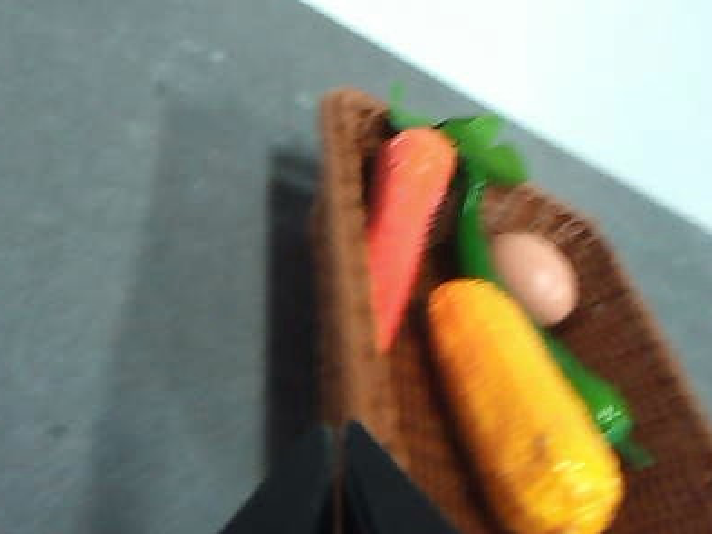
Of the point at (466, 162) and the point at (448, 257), the point at (466, 162) is higher.
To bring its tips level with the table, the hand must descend 132 mm.
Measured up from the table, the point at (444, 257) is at 23 mm.
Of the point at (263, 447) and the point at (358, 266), the point at (358, 266) is higher.
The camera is 211 mm above the table.
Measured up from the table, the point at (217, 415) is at 0 mm.
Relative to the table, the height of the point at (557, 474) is 54 mm.
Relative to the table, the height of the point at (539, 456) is 53 mm.
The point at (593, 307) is 45 mm above the table.
